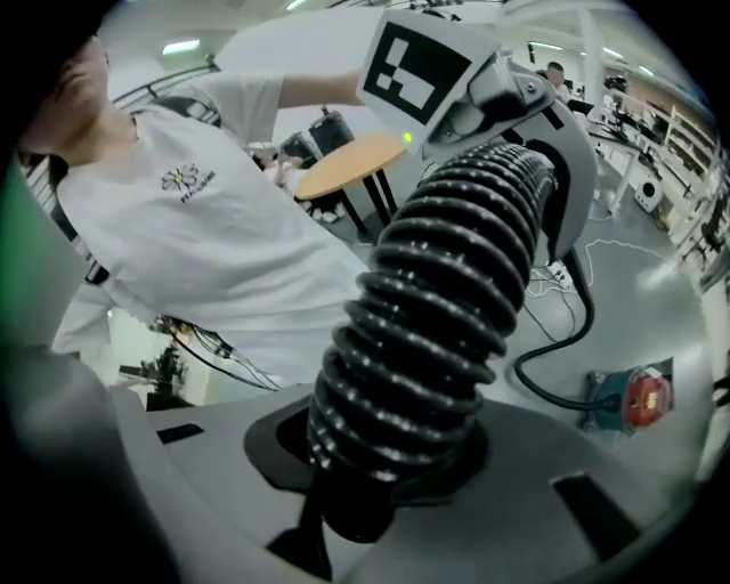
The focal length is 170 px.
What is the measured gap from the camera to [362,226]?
176.1 cm
